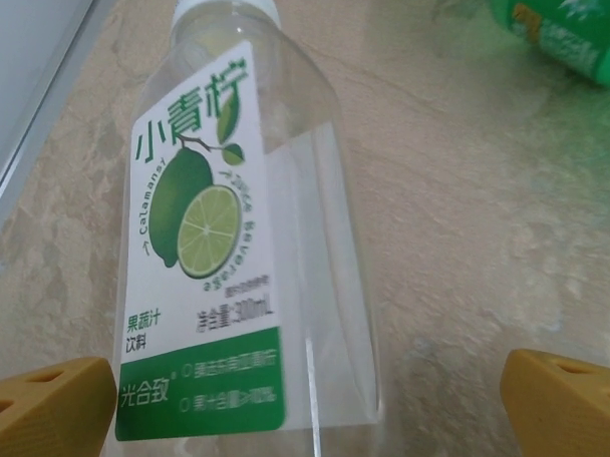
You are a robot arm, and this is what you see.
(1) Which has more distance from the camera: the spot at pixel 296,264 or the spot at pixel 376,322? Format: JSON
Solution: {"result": "spot at pixel 376,322"}
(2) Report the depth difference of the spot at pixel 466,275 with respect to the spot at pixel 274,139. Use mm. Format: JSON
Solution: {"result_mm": 21}
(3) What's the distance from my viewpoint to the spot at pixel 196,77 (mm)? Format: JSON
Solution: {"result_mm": 112}
